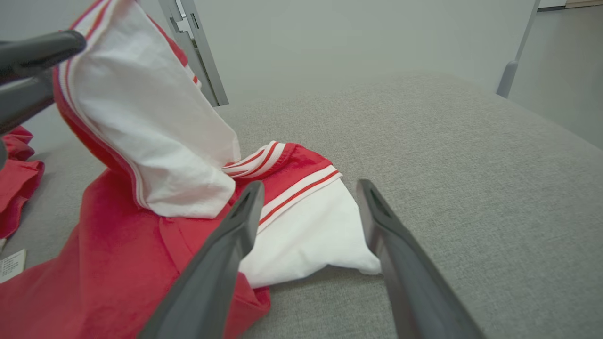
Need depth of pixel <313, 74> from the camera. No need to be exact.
About 71 cm from the camera.

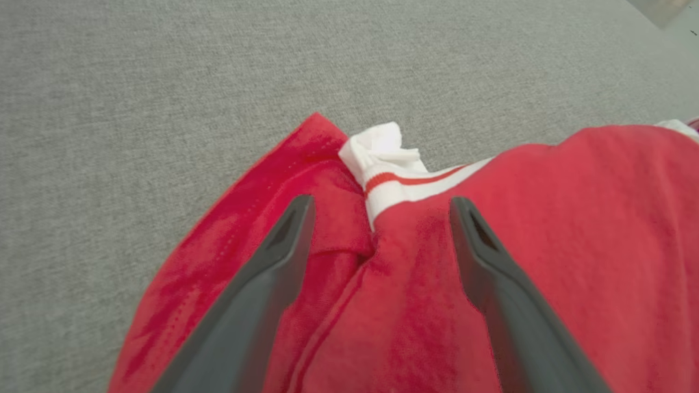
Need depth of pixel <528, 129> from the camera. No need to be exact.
About 20 cm from the camera.

